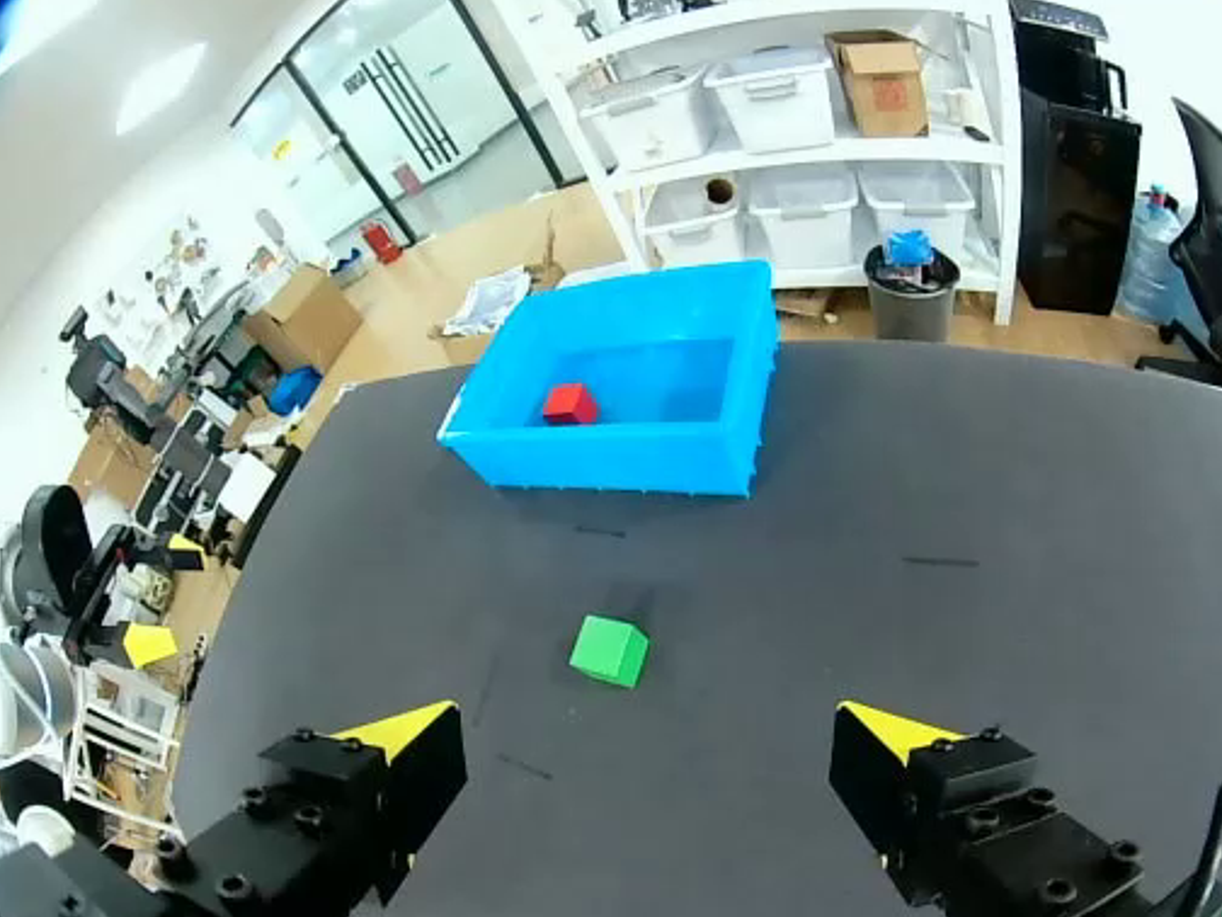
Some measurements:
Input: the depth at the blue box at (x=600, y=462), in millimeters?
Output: Estimated at 324 millimeters.
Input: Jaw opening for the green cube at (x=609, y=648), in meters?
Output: Close to 0.040 meters.
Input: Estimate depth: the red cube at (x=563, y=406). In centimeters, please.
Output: About 37.5 centimeters from the camera.
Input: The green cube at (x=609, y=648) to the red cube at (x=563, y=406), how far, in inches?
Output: About 7.8 inches apart.
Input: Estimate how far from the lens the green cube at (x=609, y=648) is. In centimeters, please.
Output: The camera is 26.6 centimeters from the green cube at (x=609, y=648).
